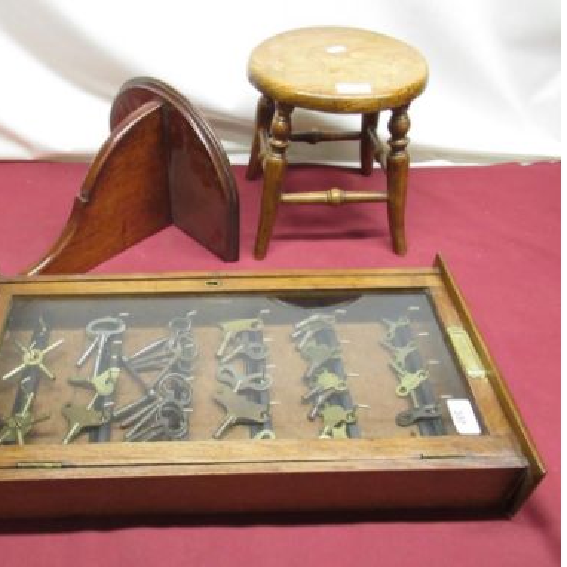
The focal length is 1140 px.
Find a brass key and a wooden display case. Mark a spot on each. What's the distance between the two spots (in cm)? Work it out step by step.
Brass key: at (33, 359), depth ≈ 121.2 cm
Wooden display case: at (208, 365), depth ≈ 121.7 cm
Difference across the image ≈ 18.7 cm
Depth difference = 121.7 - 121.2 = 0.5 cm
Straight-line distance = sqrt(difference across the image^2 + depth difference^2) = sqrt(18.7^2 + 0.5^2) = 18.7 cm
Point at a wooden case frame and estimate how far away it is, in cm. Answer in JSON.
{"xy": [215, 463], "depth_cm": 108.2}
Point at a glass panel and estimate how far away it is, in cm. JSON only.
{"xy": [221, 371], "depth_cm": 120.7}
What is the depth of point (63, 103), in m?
1.744
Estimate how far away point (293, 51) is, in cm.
144.6
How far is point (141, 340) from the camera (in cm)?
124.6
